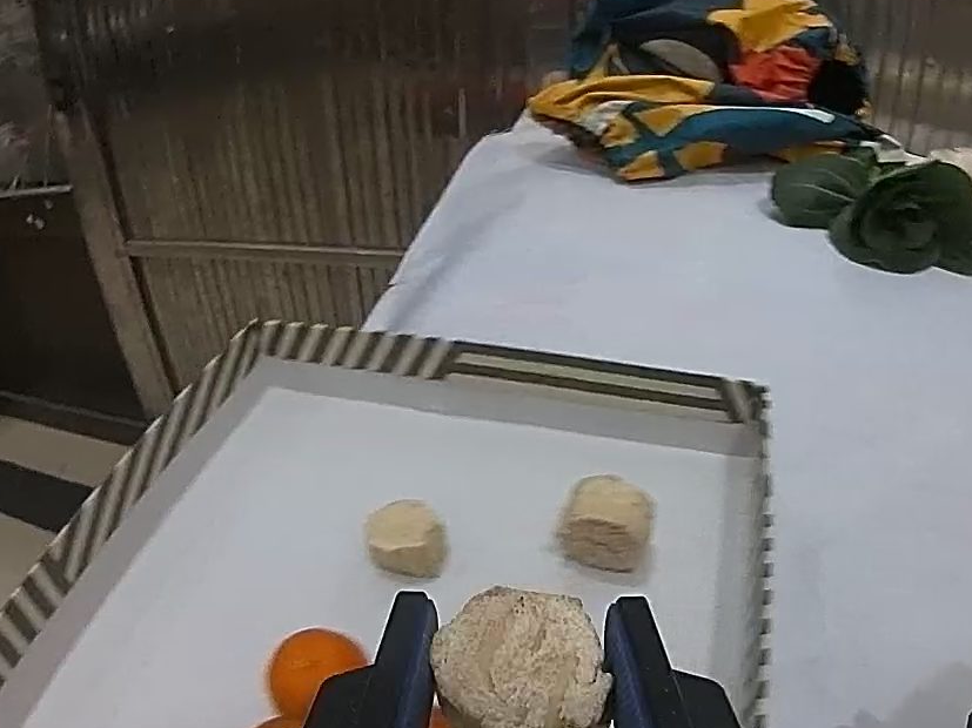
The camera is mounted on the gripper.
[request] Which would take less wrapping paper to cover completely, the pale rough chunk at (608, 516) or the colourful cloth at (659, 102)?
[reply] the pale rough chunk
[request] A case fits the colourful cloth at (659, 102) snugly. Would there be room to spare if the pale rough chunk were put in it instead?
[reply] yes
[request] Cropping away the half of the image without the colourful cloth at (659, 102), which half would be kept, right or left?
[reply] right
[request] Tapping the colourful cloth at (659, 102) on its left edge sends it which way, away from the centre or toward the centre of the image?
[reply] away from the centre
